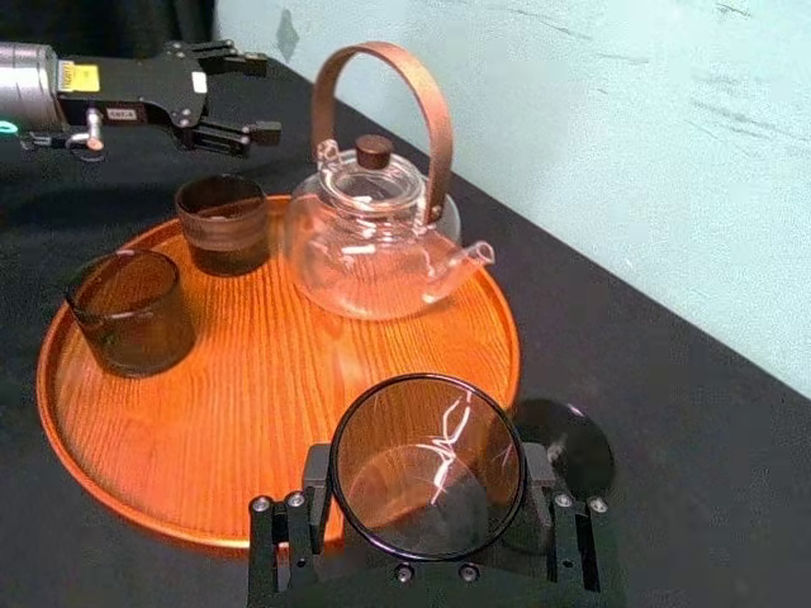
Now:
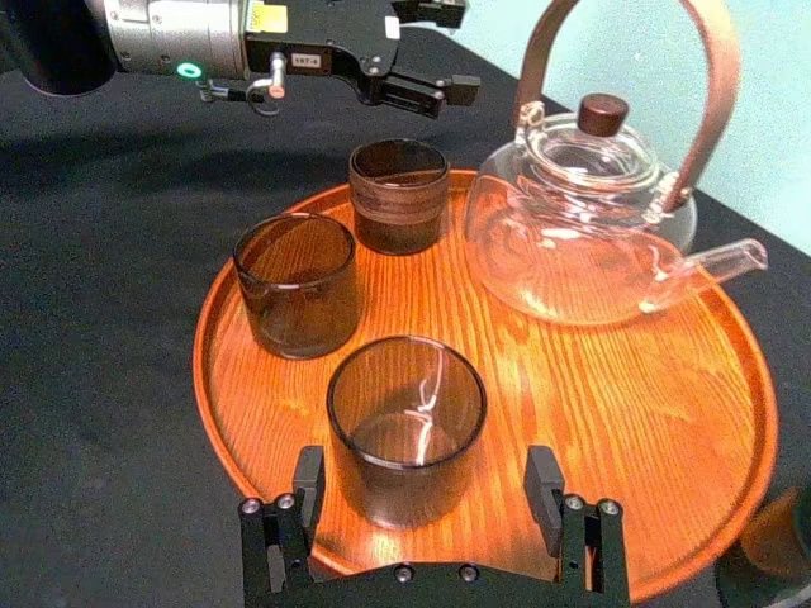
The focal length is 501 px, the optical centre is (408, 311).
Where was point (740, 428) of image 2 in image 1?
[500, 383]
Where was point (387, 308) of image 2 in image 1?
[222, 322]
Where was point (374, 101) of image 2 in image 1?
[190, 147]
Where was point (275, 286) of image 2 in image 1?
[109, 317]
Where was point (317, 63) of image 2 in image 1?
[132, 116]
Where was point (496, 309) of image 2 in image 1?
[316, 314]
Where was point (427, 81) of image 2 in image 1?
[234, 128]
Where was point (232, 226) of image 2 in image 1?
[71, 264]
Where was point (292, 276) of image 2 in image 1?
[125, 307]
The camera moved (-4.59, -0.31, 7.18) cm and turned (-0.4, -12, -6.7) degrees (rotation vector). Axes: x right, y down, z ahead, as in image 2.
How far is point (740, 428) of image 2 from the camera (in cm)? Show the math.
Same point in image 1: (500, 383)
Lens distortion: small
With the camera's turn undone = (500, 383) rotated by (0.4, 12, 6.7) degrees = (604, 401)
Disparity in x = 604 - 740 = -136 px
Pixels from centre = 604 - 408 = 196 px
Depth = (focal length × move right - pixels from centre × move ahead) / disparity = (501 × (-4.59) - 196 × 7.18) / (-136) = (-2299.59 - 1407.28) / (-136) = -3706.87 / (-136) = 27.3 cm
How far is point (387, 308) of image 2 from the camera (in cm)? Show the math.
Same point in image 1: (222, 322)
Lens distortion: small
With the camera's turn undone = (222, 322) rotated by (0.4, 12, 6.7) degrees = (334, 303)
Disparity in x = 334 - 387 = -53 px
Pixels from centre = 334 - 408 = -74 px
Depth = (focal length × move right - pixels from centre × move ahead) / disparity = (501 × (-4.59) - (-74) × 7.18) / (-53) = (-2299.59 - (-531.32)) / (-53) = -1768.27 / (-53) = 33.4 cm
